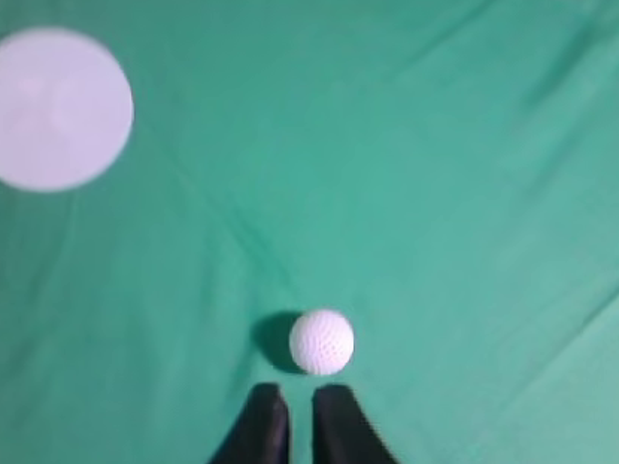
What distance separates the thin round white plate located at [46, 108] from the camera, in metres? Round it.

0.53 metres

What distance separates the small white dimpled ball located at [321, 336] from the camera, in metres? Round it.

0.44 metres

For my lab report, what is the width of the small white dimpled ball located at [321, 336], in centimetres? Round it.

4 centimetres

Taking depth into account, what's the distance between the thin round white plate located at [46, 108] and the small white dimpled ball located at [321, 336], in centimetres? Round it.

26 centimetres

